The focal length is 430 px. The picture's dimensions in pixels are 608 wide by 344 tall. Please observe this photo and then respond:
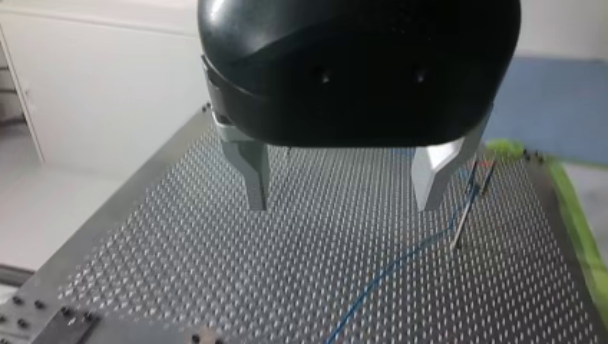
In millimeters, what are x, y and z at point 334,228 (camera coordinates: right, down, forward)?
(43, 72, 731)

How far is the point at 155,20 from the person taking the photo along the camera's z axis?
156.3 centimetres

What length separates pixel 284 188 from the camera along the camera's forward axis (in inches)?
32.28

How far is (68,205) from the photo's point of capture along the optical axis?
1.780m

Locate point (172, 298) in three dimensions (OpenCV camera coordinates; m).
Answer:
(-0.182, 0.152, 0.585)

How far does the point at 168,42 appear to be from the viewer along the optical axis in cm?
152.3

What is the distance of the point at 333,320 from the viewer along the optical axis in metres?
0.575

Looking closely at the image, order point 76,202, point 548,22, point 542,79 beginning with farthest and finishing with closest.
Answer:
point 76,202 > point 548,22 > point 542,79

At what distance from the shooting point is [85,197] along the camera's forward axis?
183.0 centimetres

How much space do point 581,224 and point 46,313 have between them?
2.834 ft

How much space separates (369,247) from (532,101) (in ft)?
2.640

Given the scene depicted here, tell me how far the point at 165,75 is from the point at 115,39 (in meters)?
0.206

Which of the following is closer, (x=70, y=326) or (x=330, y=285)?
(x=70, y=326)

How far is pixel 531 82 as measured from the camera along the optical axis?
4.160 feet

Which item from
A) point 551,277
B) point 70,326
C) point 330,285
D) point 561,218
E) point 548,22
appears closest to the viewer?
point 70,326

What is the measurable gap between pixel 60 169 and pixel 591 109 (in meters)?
2.052

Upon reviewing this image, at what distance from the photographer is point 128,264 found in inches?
24.83

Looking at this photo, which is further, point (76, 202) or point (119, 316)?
point (76, 202)

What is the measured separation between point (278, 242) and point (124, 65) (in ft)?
4.054

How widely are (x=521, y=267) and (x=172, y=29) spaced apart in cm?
133.0

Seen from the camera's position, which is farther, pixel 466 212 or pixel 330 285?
pixel 466 212

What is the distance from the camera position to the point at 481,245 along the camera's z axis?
2.373ft

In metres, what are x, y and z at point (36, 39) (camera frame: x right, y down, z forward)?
(-1.012, -0.544, 1.620)
